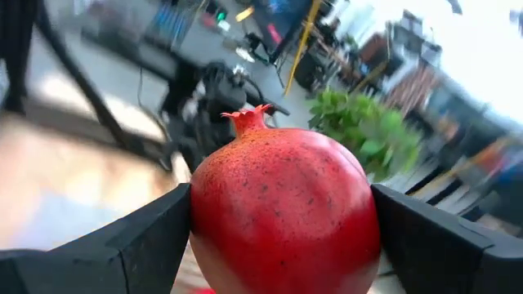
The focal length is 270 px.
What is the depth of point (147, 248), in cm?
6.9
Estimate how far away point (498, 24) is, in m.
3.243
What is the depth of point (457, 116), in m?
3.460
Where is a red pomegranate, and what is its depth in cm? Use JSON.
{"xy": [286, 233], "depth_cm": 7.9}
